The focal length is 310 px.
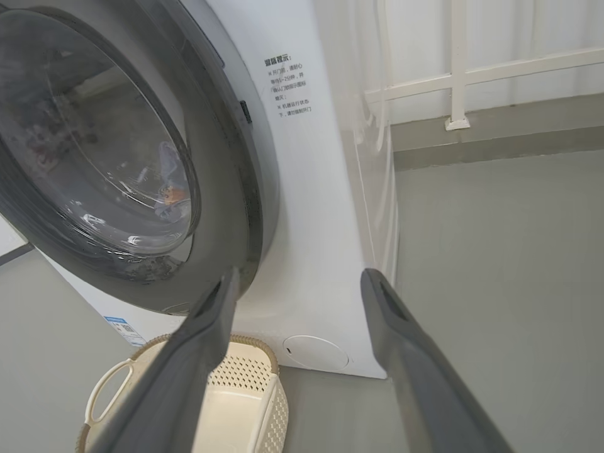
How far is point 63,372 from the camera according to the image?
0.651 m

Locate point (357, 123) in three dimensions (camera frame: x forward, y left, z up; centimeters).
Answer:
(29.8, -5.4, 10.0)

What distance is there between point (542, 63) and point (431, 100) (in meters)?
0.284

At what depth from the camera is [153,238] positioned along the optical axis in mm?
415

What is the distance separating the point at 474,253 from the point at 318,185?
0.486m

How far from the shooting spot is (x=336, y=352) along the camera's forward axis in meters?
0.427

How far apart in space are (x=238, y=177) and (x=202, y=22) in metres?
0.111

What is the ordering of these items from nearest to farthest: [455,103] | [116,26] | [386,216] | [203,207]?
[116,26]
[203,207]
[386,216]
[455,103]

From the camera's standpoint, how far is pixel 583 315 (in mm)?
460

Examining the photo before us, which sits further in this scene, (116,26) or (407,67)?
(407,67)

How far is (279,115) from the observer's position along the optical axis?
249 mm

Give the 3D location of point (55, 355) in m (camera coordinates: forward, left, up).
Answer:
(0.700, 0.596, -0.313)

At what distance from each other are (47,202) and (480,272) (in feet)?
2.358

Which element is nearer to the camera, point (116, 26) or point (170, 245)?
point (116, 26)

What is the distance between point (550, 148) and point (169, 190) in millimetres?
944

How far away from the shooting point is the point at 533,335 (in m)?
0.458

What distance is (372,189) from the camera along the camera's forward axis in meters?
0.374

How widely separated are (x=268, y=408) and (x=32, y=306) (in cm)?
95.9

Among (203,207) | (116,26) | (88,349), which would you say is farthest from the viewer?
(88,349)

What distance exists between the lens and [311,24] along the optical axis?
0.207 metres

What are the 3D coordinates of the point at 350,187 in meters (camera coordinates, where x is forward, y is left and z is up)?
(0.276, -0.044, 0.035)

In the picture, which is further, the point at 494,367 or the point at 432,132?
the point at 432,132

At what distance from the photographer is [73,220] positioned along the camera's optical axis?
1.361 feet
